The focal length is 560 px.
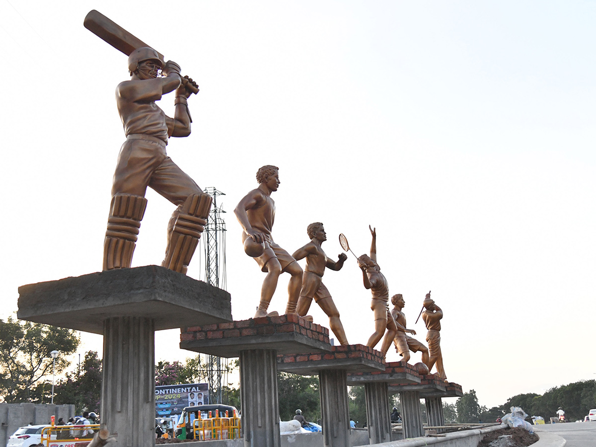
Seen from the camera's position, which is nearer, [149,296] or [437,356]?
[149,296]

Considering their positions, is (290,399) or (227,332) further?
(290,399)

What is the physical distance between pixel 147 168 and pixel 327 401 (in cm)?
558

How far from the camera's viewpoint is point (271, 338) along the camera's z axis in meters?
6.21

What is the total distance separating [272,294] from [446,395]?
13.2m

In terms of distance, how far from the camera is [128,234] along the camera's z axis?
4.70m

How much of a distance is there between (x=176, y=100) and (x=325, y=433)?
576 cm

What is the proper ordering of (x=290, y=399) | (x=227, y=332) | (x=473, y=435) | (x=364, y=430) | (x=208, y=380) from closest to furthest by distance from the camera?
(x=227, y=332)
(x=473, y=435)
(x=364, y=430)
(x=208, y=380)
(x=290, y=399)

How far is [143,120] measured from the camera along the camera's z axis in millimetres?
5105

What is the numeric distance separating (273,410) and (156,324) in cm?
228

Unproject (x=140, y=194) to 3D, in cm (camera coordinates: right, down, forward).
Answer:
(-138, -25, 488)

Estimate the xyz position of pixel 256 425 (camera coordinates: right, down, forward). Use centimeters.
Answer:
(-49, 236, 650)

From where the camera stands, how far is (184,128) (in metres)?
5.78

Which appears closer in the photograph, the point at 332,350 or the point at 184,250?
the point at 184,250

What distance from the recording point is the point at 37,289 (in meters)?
4.52

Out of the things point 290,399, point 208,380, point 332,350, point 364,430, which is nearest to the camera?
point 332,350

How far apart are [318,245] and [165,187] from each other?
396 cm

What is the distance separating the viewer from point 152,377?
469cm

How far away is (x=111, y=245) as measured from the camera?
462 cm

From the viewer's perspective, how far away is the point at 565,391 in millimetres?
57500

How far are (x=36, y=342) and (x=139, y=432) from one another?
32112mm

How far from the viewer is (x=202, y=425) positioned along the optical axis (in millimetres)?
14617

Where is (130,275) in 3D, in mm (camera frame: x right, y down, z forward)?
(-1284, 401, 4258)
